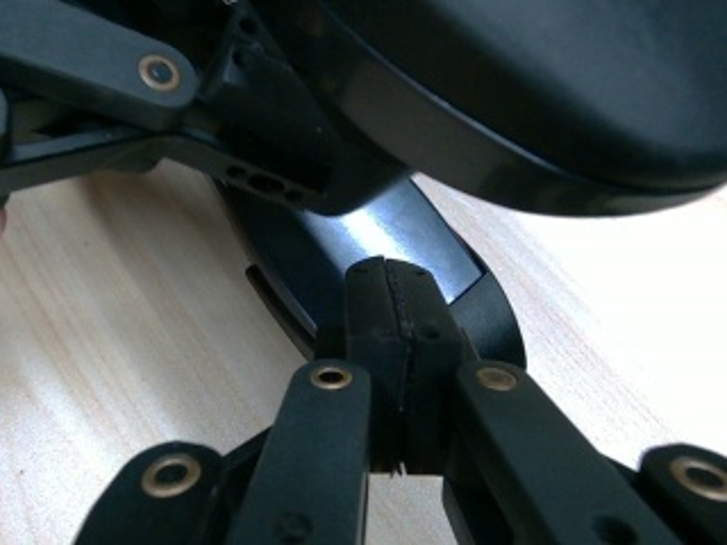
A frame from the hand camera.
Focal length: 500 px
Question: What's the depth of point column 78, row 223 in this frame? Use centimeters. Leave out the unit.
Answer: 13.1

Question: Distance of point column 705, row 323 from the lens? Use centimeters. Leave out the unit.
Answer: 14.3

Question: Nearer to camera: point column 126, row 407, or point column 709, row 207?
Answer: point column 126, row 407

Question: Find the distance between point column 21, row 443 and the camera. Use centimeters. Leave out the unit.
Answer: 10.8

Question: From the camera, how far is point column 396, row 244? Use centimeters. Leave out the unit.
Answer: 12.2

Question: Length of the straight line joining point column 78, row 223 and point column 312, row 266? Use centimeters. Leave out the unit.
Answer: 6.9

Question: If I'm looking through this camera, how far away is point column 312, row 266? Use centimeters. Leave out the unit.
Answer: 11.5

